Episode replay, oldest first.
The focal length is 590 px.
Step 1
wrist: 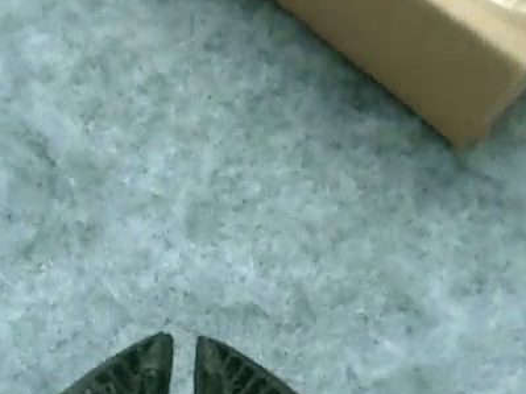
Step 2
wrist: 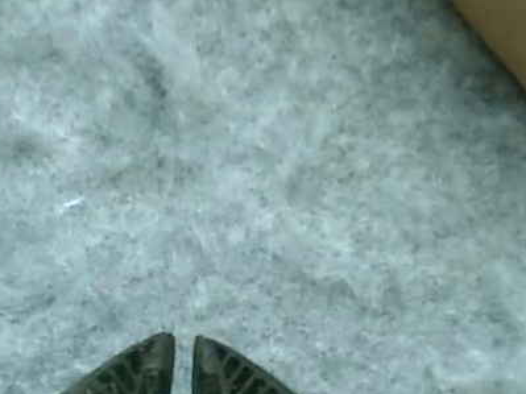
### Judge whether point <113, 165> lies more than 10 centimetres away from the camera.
Yes

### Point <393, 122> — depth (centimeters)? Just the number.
15.1

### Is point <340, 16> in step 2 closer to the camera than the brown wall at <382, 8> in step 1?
No

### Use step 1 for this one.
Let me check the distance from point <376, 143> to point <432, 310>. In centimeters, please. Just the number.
4.4

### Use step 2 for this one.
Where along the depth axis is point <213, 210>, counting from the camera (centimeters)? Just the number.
14.5

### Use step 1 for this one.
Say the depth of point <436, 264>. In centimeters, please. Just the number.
14.6

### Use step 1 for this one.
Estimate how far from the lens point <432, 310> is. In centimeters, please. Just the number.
14.3

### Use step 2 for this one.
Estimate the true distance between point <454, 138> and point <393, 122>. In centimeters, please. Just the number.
1.5

